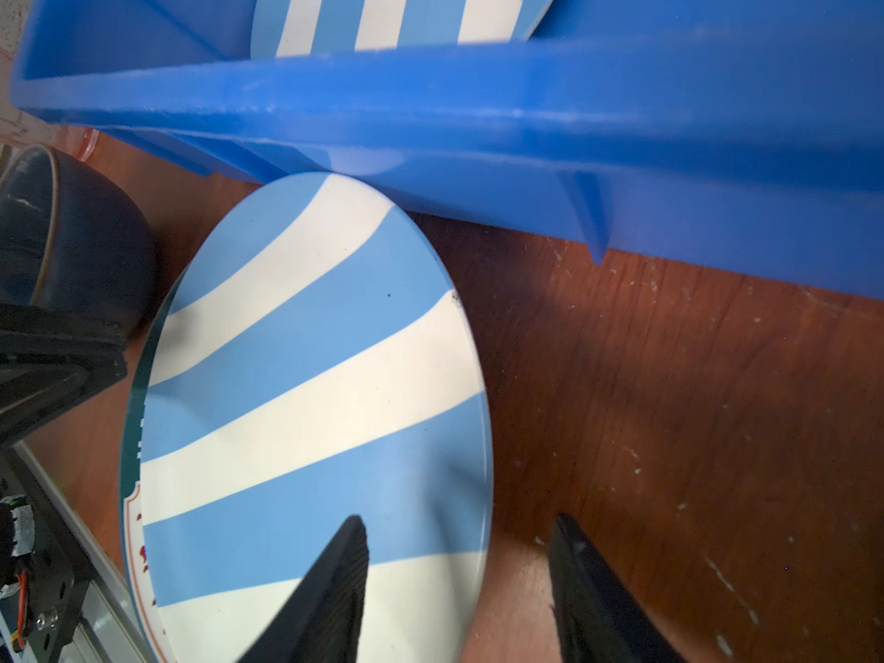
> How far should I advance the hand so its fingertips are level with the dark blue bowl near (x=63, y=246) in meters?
About 0.143 meters
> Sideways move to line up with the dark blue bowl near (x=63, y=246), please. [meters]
0.217 meters left
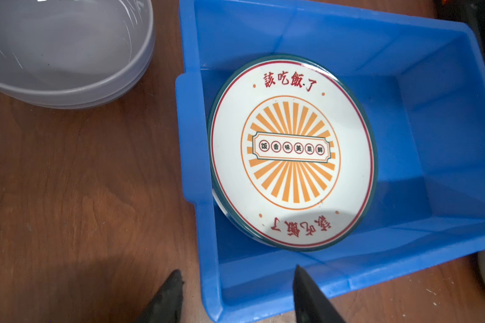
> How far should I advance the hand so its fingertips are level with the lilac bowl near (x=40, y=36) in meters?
About 0.193 meters
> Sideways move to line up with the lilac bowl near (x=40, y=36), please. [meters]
0.204 meters left
